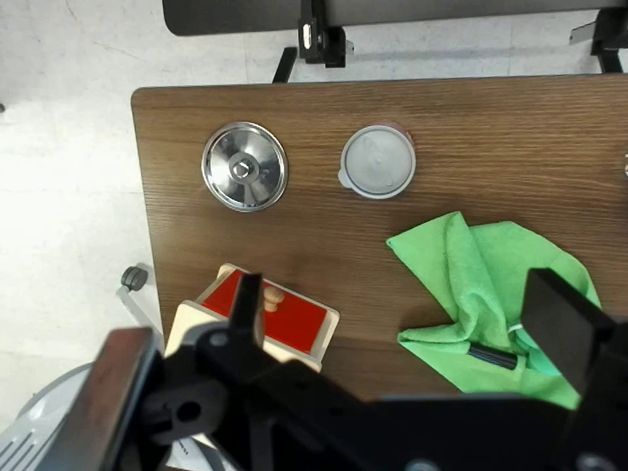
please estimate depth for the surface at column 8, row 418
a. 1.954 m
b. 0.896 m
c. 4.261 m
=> a
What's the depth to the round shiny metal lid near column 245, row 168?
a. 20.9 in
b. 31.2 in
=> a
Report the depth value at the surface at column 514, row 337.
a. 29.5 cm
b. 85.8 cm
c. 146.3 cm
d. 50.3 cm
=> d
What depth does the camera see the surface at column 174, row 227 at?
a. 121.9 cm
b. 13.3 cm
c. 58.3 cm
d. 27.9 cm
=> c
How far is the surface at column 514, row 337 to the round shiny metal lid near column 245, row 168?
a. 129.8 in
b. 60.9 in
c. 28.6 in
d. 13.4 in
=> d
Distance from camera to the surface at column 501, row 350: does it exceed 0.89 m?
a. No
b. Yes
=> a
